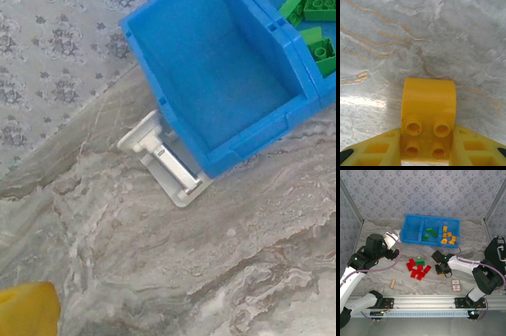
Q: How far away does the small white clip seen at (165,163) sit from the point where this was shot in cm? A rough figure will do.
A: 43 centimetres
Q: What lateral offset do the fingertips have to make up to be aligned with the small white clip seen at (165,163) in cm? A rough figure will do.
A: Left by 7 centimetres
